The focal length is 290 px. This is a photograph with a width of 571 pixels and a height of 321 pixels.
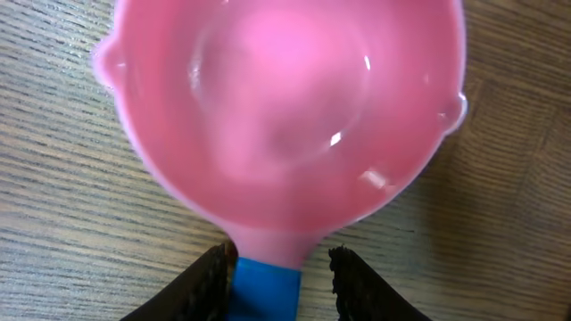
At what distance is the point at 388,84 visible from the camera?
0.09m

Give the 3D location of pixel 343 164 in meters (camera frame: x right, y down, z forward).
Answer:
(0.017, 0.001, 0.087)

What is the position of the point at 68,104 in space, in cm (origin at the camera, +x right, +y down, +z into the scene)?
(-6.7, -1.7, 8.8)

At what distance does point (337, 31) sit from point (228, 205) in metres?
0.06

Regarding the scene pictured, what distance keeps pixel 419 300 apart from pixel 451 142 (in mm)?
66

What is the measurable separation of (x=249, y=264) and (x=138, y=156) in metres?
0.05

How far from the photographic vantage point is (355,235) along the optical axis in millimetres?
110

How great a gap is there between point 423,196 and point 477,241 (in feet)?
0.11

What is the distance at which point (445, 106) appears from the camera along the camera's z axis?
0.07m

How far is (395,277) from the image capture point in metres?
0.12

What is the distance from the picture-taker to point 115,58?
0.06 m

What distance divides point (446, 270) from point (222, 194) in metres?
0.10

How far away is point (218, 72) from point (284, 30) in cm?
2.3

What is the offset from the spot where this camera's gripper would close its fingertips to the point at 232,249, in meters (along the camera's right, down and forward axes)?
(-0.018, -0.003, 0.007)

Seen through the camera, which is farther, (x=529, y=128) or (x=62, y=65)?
(x=529, y=128)

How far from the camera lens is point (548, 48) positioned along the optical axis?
111 mm

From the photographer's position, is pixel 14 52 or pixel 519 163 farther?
pixel 519 163

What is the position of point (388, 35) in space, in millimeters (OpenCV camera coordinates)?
(30, -37, 83)

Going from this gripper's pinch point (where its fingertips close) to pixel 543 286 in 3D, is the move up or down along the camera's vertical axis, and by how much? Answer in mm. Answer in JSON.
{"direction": "down", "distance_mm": 22}

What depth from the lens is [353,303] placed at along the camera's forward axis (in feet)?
0.26

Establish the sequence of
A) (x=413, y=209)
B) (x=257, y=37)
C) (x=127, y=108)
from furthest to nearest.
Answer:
(x=413, y=209) > (x=257, y=37) > (x=127, y=108)

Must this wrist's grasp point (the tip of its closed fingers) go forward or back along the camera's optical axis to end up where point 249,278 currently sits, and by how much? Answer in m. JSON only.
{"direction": "back", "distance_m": 0.021}

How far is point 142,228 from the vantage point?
97 millimetres

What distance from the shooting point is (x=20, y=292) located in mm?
93

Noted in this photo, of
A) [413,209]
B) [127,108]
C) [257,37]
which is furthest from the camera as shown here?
[413,209]

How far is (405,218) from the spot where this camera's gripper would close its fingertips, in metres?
0.05

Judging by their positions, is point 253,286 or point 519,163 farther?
point 519,163
